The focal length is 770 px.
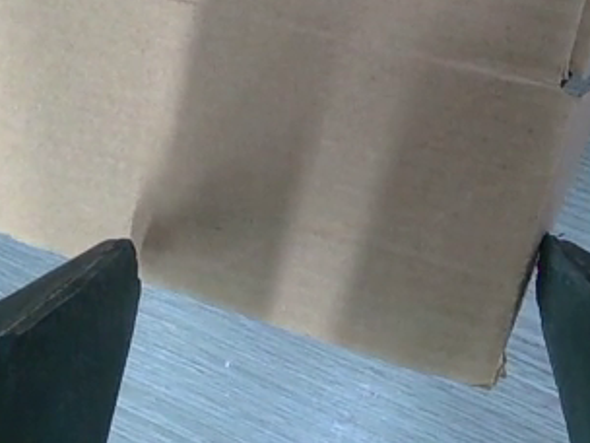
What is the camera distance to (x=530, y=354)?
23.1cm

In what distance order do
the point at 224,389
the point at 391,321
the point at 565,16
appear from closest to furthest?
1. the point at 565,16
2. the point at 391,321
3. the point at 224,389

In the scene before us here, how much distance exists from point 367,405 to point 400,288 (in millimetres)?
131

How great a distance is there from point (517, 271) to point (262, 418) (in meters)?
0.17

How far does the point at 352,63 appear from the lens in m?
0.13

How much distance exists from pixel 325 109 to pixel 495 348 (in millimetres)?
54

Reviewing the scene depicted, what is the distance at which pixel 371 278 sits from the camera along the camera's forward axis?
0.466 feet

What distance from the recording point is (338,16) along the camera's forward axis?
13.1cm

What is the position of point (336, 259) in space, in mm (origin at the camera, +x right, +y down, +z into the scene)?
(8, 7, 143)

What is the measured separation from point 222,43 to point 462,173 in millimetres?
49

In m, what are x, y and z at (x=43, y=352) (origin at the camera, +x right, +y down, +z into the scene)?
(-0.034, 0.018, 0.109)

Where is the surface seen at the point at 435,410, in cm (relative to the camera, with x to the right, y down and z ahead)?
(4.6, 6.2, 25.3)

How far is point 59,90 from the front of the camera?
152 mm

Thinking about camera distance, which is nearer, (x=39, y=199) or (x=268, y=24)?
(x=268, y=24)

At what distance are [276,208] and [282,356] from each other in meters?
0.13

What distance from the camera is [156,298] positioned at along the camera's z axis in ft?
0.91

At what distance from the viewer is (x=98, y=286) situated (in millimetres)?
131

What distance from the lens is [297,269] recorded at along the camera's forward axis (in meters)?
0.15

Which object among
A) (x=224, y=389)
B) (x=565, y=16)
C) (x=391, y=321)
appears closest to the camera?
(x=565, y=16)

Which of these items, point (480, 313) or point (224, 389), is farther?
point (224, 389)

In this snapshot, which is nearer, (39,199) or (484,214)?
(484,214)

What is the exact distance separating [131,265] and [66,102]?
0.04 m

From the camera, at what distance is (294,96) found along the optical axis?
137 mm
